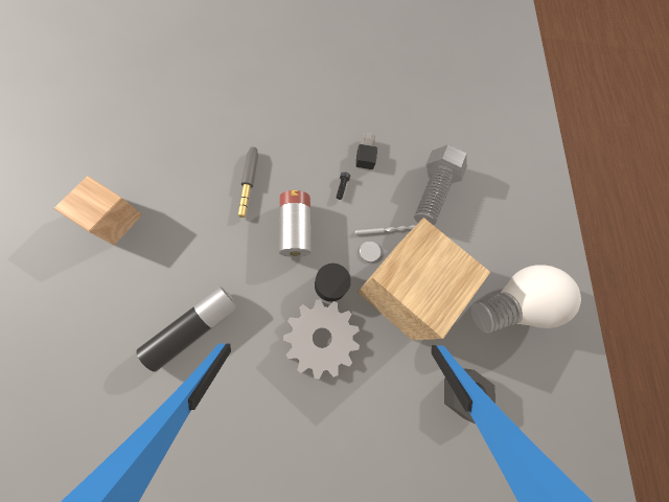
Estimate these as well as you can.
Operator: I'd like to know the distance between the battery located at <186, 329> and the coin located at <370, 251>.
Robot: about 156 millimeters
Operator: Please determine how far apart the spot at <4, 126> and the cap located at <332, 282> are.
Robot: about 318 millimeters
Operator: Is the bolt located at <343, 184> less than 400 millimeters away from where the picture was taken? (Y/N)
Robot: Y
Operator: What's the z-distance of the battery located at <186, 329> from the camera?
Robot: about 222 millimeters
